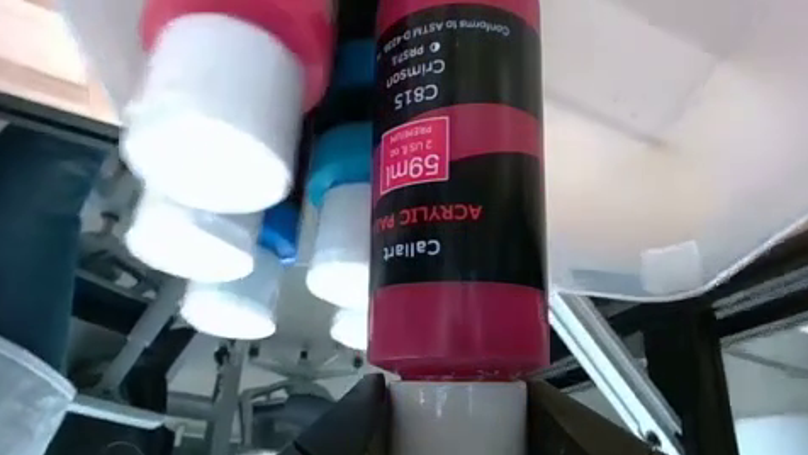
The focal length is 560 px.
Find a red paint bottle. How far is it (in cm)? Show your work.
Pixel: (454, 185)
Edge pixels: (372, 256), (545, 256)
Size in pixels = 545 - 372 = 173 px
Real size ≈ 3.1 cm
Depth = focal length × real size / size in pixels = 560 × 3.1 / 173 = 10.0 cm
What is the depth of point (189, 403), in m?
2.635
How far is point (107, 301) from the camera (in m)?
1.284
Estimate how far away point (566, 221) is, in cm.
28.3
